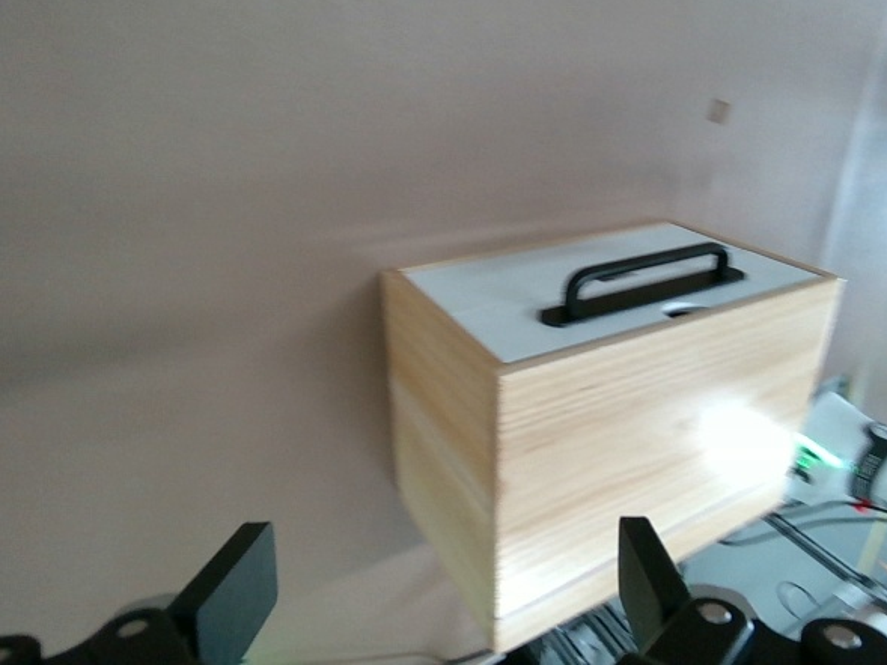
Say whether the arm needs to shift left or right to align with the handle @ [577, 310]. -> right
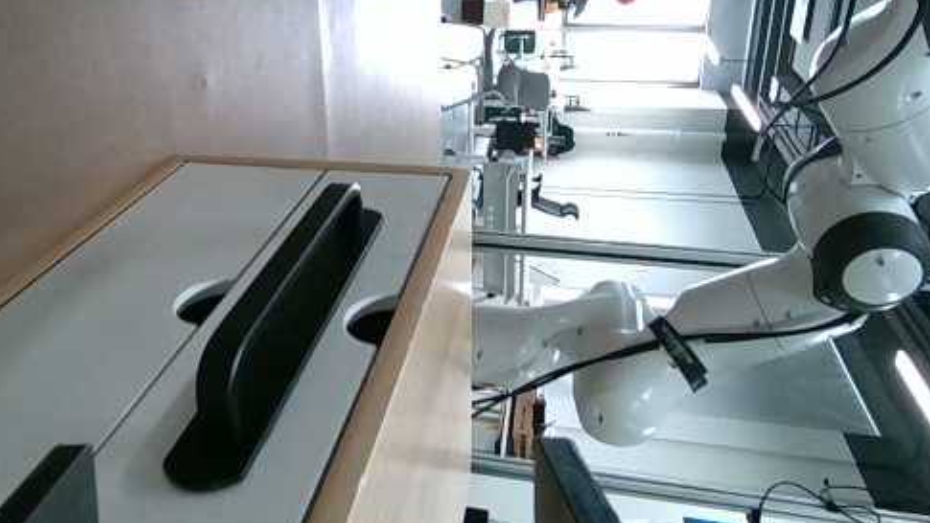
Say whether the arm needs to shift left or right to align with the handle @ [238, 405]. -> left
